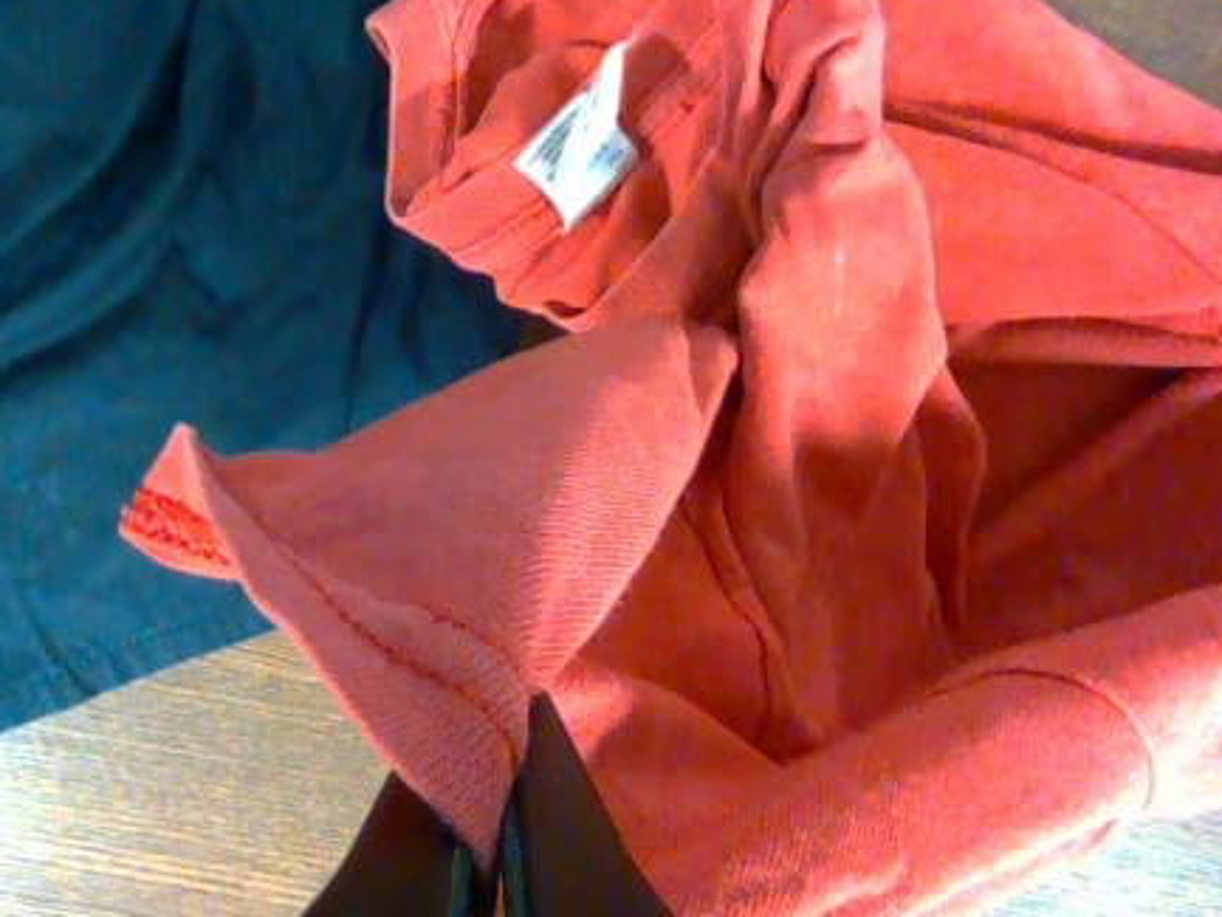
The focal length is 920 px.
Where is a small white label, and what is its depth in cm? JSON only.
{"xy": [574, 159], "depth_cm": 22.6}
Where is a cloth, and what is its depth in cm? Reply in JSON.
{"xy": [912, 526], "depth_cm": 22.8}
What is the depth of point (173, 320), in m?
0.252
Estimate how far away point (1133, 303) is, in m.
0.252
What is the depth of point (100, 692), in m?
0.263
